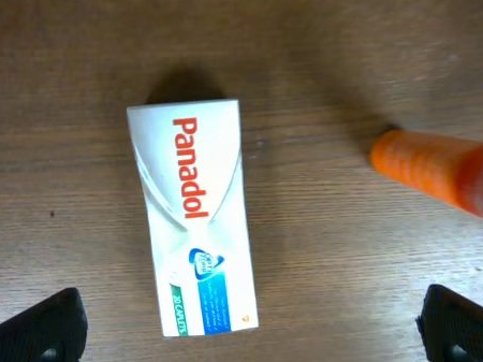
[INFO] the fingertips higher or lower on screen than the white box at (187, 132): Lower.
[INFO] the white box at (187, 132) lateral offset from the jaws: 3.0 cm to the left.
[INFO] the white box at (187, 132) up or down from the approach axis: Up.
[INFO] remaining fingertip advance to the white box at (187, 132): 8.1 cm.
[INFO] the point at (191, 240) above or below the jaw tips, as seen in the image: Above.
